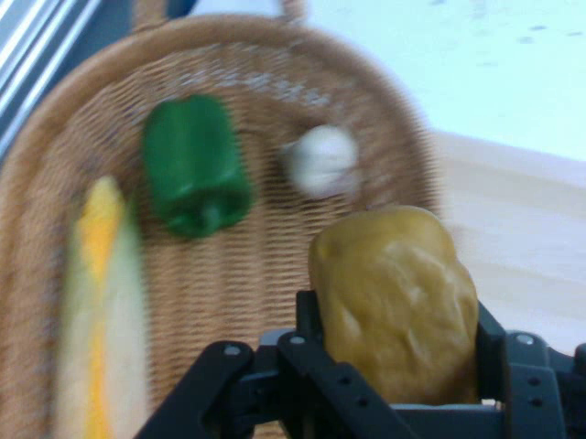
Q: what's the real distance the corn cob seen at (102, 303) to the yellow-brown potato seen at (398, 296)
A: 23.3 cm
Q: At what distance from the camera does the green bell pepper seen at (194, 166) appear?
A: 33.7 cm
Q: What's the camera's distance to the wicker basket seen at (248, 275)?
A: 38.0 cm
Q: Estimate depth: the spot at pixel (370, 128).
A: 36.6 cm
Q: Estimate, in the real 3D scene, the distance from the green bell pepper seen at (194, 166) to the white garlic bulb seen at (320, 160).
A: 8.1 cm
